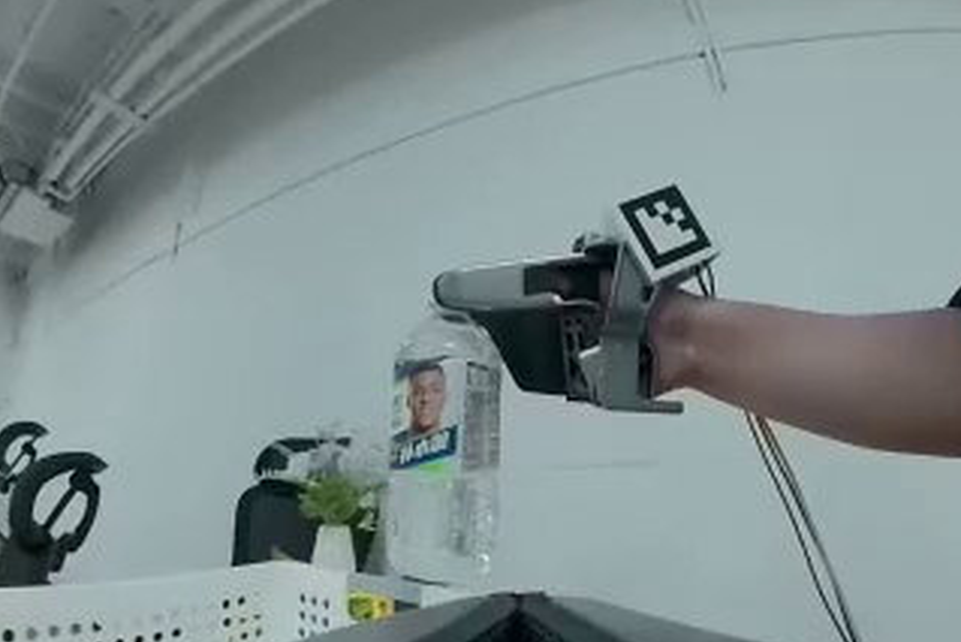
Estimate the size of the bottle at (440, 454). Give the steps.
Real size: about 17.1 cm
Edge pixels: (437, 582), (445, 314)
Size in pixels = sqrt((445 - 437)^2 + (582 - 314)^2) = 268 px
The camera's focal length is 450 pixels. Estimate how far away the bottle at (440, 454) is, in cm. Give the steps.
Depth = focal length * real size / size in pixels = 450 * 17.1 / 268 = 28.7 cm
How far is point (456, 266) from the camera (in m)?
1.288
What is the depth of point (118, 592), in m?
0.248
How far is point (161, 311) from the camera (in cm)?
201.7
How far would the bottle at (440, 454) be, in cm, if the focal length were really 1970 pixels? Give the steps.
Depth = focal length * real size / size in pixels = 1970 * 17.1 / 268 = 125.7 cm
